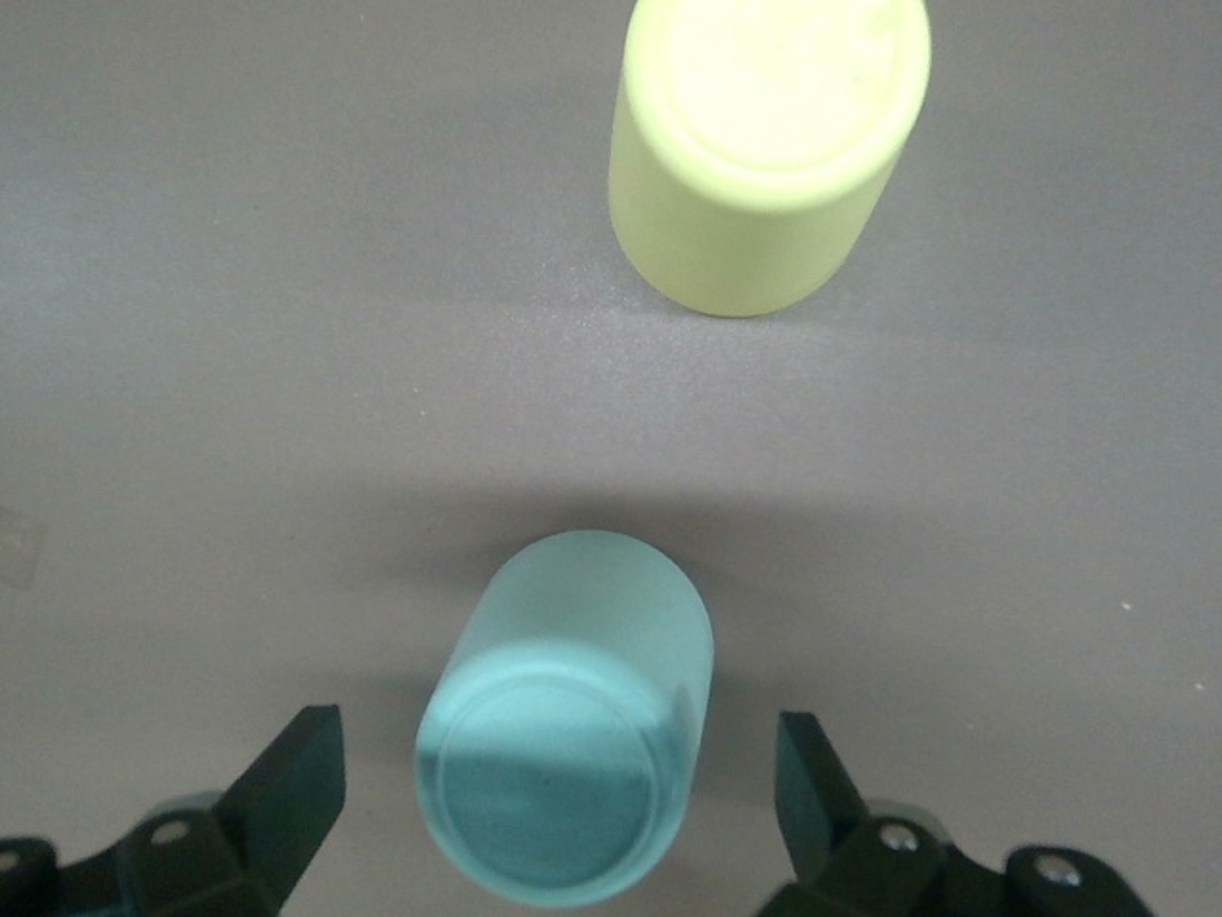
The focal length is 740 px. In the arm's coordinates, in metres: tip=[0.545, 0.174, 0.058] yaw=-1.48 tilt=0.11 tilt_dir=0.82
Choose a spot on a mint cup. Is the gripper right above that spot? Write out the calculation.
Mint cup: pixel (568, 742)
Spot straight below the gripper: (567, 730)
Offset right in the picture ≈ 0.004 m
Offset up in the picture ≈ 0.008 m
Picture right, in the arm's axes = (cos(yaw), sin(yaw)) = (cos(-1.48), sin(-1.48)) = (0.091, -0.996)
Picture up, in the arm's axes = (-sin(yaw), cos(yaw)) = (0.996, 0.091)
Move = offset right · picture right + offset up · picture up = 0.004 · (0.091, -0.996) + 0.008 · (0.996, 0.091) = (0.008, -0.003) m
Goal = tip + move = (0.545, 0.174) + (0.008, -0.003) = (0.553, 0.171) m
Length of the move = √(0.008² + (-0.003)²) = 0.009 m
Lined up (within 0.02 m)? 0.009 < 0.02, so yes
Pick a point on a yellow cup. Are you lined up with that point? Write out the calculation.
Yellow cup: pixel (768, 146)
Spot straight below the gripper: (567, 730)
Offset right in the picture ≈ 0.042 m
Offset up in the picture ≈ 0.118 m
Picture right, in the arm's axes = (cos(yaw), sin(yaw)) = (cos(-1.48), sin(-1.48)) = (0.091, -0.996)
Picture up, in the arm's axes = (-sin(yaw), cos(yaw)) = (0.996, 0.091)
Move = offset right · picture right + offset up · picture up = 0.042 · (0.091, -0.996) + 0.118 · (0.996, 0.091) = (0.121, -0.031) m
Goal = tip + move = (0.545, 0.174) + (0.121, -0.031) = (0.666, 0.143) m
Length of the move = √(0.121² + (-0.031)²) = 0.125 m
Lined up (within 0.02 m)? 0.125 ≥ 0.02, so no
